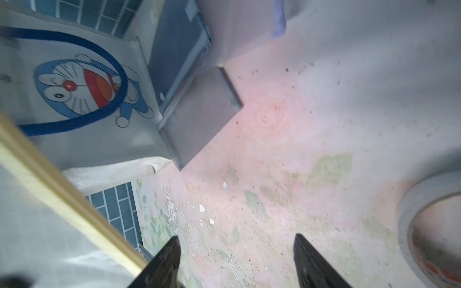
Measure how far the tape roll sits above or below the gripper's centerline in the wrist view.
4.2 cm down
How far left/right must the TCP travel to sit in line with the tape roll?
14.5 cm to the right
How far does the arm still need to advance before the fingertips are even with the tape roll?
around 1.2 cm
